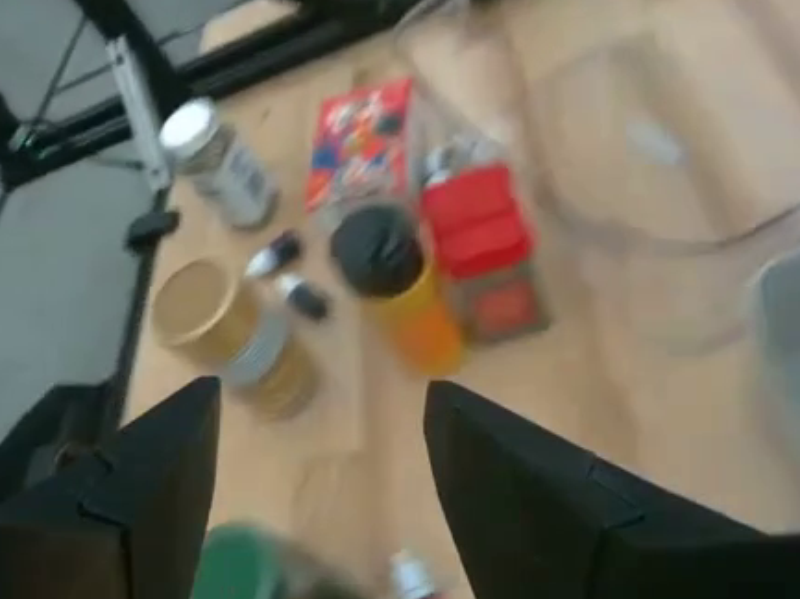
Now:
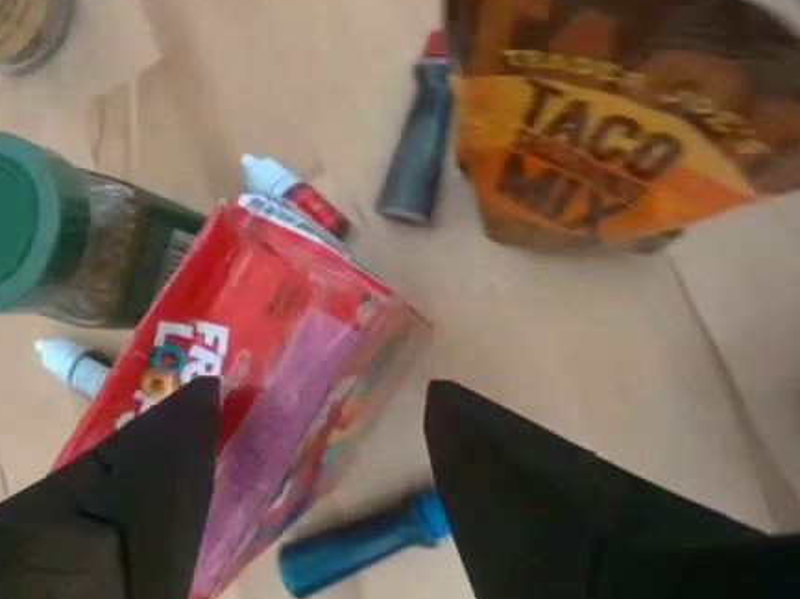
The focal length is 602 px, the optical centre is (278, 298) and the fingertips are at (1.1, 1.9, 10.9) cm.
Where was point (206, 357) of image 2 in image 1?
out of view
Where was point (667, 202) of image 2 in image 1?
out of view
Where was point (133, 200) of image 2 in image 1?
[313, 584]
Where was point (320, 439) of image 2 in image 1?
out of view
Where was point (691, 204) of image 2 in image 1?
out of view
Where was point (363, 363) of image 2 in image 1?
out of view
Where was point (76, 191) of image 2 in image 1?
[282, 576]
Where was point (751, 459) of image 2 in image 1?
out of view
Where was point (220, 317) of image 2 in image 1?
out of view
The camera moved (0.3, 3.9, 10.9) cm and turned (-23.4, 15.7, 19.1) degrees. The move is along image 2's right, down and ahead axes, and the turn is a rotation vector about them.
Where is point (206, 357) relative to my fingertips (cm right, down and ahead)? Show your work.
Match in image 1: out of view, so can't triangulate
Depth ≈ 11.0 cm
Right of the camera = (x - centre x) × depth / focal length = (206 - 278) × 11.0 / 602 = -1.3 cm
Down from the camera = (y - centre y) × depth / focal length = (357 - 298) × 11.0 / 602 = 1.1 cm
From the fingertips = (right, down, depth) - fingertips = (-1.3, 1.1, 11.0) - (1.1, 1.9, 10.9) = (-2.4, -0.8, 0.1) cm
Is that point where the fingertips would close? maybe
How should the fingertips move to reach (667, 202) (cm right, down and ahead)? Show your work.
Match in image 1: out of view, so can't triangulate
Depth ≈ 13.0 cm
Right of the camera = (x - centre x) × depth / focal length = (667 - 278) × 13.0 / 602 = 8.4 cm
Down from the camera = (y - centre y) × depth / focal length = (202 - 298) × 13.0 / 602 = -2.1 cm
From the fingertips = (right, down, depth) - fingertips = (8.4, -2.1, 13.0) - (1.1, 1.9, 10.9) = (7.3, -4.0, 2.1) cm
Is that point where the fingertips would close? no
